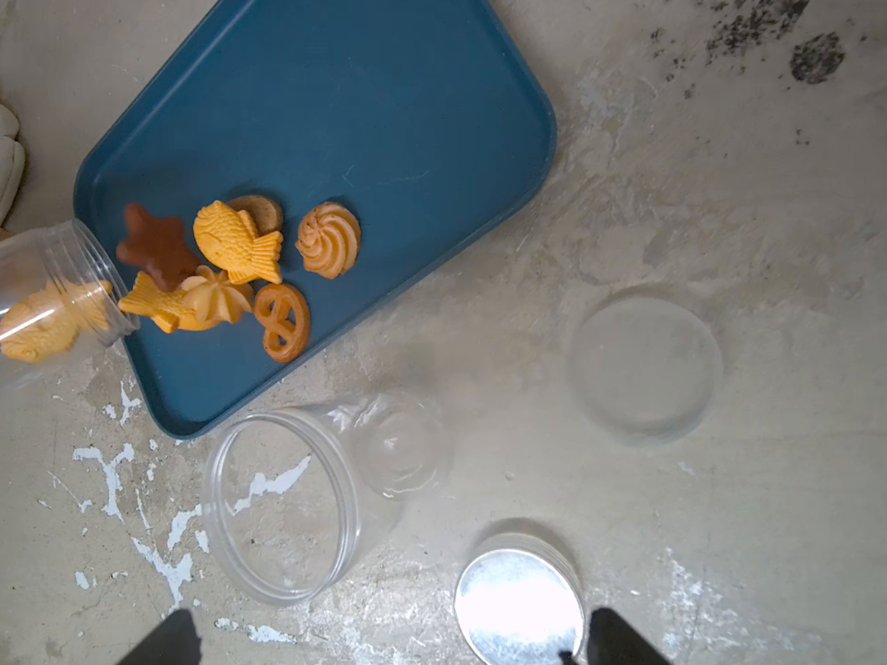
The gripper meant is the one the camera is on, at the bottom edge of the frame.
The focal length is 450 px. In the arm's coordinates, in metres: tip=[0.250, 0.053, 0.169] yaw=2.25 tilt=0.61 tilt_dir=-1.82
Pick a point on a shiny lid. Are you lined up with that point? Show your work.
Shiny lid: at (517, 610)
Spot straight below the gripper: (507, 486)
Error right in the image ≈ 0.005 m
Error up in the image ≈ -0.057 m
Image right, in the arm's axes = (cos(yaw), sin(yaw)) = (cos(2.25), sin(2.25)) = (-0.628, 0.778)
Image up, in the arm's axes = (-sin(yaw), cos(yaw)) = (-0.778, -0.628)
Move = error right × image right + error up × image up = 0.005 × (-0.628, 0.778) + (-0.057) × (-0.778, -0.628) = (0.041, 0.040) m
Target = tip + move = (0.250, 0.053) + (0.041, 0.040) = (0.291, 0.093) m
Length of the move = √(0.041² + 0.040²) = 0.057 m
Lined up (within 0.02 m)? 0.057 ≥ 0.02, so no
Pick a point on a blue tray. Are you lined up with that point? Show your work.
Blue tray: at (375, 81)
Spot straight below the gripper: (507, 486)
Error right in the image ≈ -0.074 m
Error up in the image ≈ 0.215 m
Image right, in the arm's axes = (cos(yaw), sin(yaw)) = (cos(2.25), sin(2.25)) = (-0.628, 0.778)
Image up, in the arm's axes = (-sin(yaw), cos(yaw)) = (-0.778, -0.628)
Move = error right × image right + error up × image up = -0.074 × (-0.628, 0.778) + 0.215 × (-0.778, -0.628) = (-0.121, -0.193) m
Target = tip + move = (0.250, 0.053) + (-0.121, -0.193) = (0.129, -0.140) m
Length of the move = √((-0.121)² + (-0.193)²) = 0.228 m
Lined up (within 0.02 m)? 0.228 ≥ 0.02, so no
